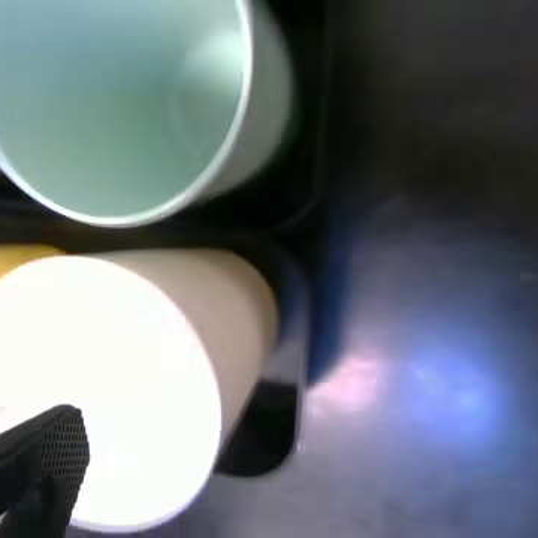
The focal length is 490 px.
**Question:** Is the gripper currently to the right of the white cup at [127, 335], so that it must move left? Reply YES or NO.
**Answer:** YES

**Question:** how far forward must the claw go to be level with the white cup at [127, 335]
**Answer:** 0.024 meters

